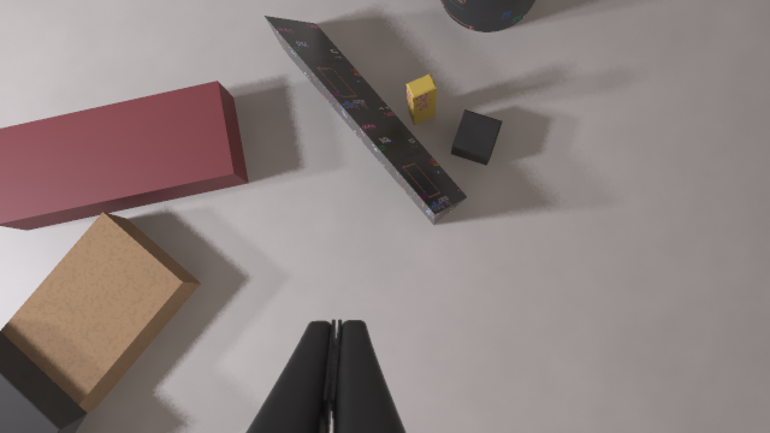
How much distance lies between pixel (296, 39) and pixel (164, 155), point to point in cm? 10 cm
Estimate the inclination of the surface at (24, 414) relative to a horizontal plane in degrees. 20 deg
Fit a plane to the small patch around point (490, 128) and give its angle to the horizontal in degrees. 1 deg
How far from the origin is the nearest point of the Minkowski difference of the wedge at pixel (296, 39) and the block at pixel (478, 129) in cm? 1 cm
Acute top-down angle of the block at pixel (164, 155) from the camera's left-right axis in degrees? 11 deg
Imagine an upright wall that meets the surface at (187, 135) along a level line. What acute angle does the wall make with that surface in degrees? 90 deg
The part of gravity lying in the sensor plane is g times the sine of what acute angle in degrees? 8 deg
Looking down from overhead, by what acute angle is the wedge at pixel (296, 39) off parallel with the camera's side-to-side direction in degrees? 50 deg
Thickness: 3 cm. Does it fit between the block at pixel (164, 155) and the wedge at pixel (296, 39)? yes
